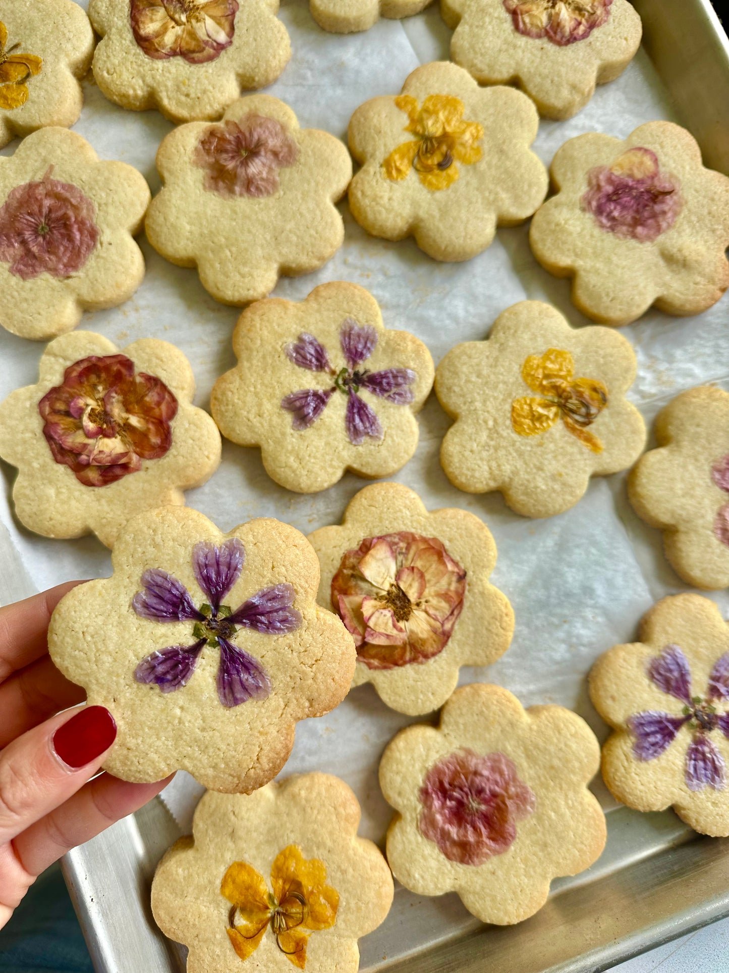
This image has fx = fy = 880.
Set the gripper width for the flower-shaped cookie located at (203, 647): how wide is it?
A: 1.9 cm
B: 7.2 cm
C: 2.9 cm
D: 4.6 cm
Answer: B
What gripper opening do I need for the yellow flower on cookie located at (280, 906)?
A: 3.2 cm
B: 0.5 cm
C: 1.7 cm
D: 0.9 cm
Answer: A
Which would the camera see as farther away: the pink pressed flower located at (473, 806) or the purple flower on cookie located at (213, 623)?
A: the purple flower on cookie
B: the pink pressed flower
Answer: B
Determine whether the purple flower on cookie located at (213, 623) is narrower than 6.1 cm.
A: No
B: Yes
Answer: B
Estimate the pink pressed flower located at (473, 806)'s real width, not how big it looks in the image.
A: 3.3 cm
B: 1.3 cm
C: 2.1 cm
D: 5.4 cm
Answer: A
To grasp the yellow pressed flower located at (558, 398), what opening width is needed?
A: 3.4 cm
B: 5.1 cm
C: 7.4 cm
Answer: A
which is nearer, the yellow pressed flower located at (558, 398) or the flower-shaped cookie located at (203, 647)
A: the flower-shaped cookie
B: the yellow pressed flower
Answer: A
